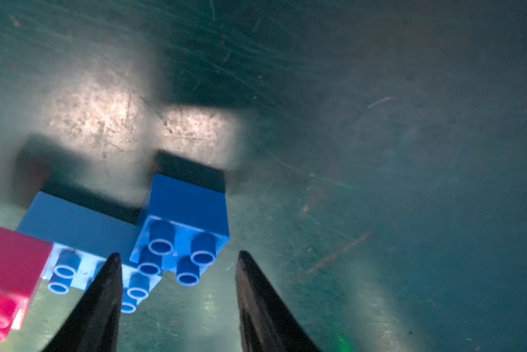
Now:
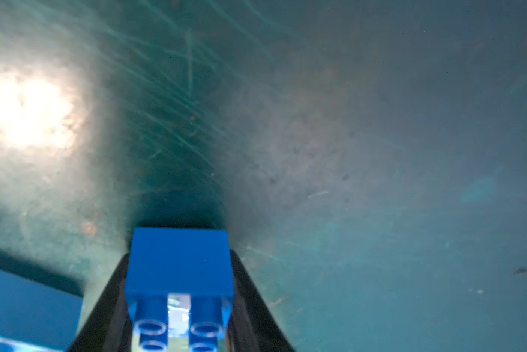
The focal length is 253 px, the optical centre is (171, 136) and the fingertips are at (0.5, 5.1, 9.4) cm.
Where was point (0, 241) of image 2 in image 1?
[92, 186]
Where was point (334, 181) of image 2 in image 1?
[396, 83]
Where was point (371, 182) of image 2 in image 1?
[448, 76]
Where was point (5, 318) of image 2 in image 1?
[101, 243]
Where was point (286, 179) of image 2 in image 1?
[337, 90]
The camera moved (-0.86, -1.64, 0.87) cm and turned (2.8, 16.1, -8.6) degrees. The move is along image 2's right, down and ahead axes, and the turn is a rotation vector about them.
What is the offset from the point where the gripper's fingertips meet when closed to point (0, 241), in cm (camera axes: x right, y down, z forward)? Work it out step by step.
Match in image 1: (92, 186)
Lens distortion: small
Corrected for the turn = (92, 186) rotated by (-2.8, -16.1, 8.6) degrees = (-7, 187)
Parallax in y = 187 − 241 = -54 px
Pixels from centre = 187 − 136 = 51 px
Depth = (focal length × move down − pixels from centre × move ahead) / parallax = (253 × (-1.64) − 51 × 0.87) / (-54) = (-414.92 − 44.37) / (-54) = -459.29 / (-54) = 8.5 cm
Right of the camera ≈ -5.8 cm
Down from the camera ≈ 3.3 cm
From the fingertips = (right, down, depth) − fingertips = (-5.8, 3.3, 8.5) − (0.5, 5.1, 9.4) = (-6.3, -1.8, -0.9) cm
Is that point where the fingertips would close? no
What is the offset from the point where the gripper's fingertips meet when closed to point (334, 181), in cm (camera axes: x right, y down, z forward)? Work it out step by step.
Match in image 1: (396, 83)
Lens distortion: small, but non-square pixels can throw off triangulation
Estimated depth ≈ 8.5 cm
Right of the camera = (x − centre x) × depth / focal length = (334 − 171) × 8.5 / 253 = 5.5 cm
Down from the camera = (y − centre y) × depth / focal length = (181 − 136) × 8.5 / 253 = 1.5 cm
From the fingertips = (right, down, depth) − fingertips = (5.5, 1.5, 8.5) − (0.5, 5.1, 9.4) = (5.0, -3.6, -0.9) cm
Is that point where the fingertips would close? no
